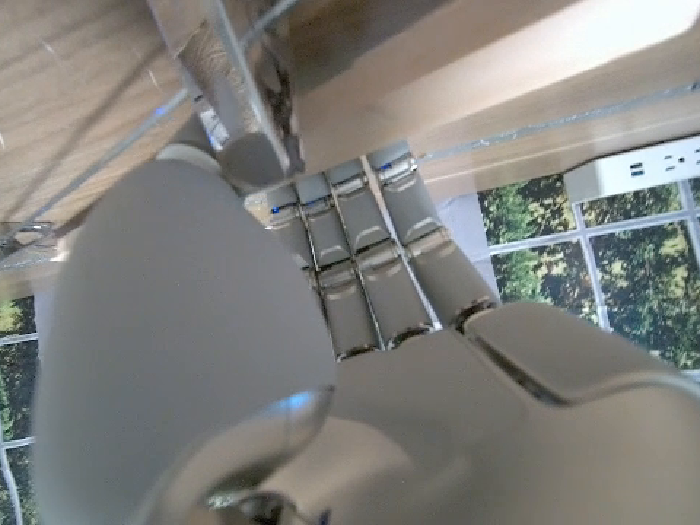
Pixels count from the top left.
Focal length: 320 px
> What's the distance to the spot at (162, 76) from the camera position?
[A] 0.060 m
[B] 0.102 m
[B]
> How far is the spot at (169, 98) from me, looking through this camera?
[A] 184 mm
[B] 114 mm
[B]
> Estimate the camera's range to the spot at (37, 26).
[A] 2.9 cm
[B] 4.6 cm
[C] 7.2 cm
[C]
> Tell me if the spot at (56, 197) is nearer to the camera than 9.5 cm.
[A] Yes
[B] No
[B]
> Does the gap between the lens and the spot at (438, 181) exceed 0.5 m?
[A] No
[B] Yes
[A]
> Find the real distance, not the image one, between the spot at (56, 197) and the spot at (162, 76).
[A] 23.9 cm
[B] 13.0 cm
[B]
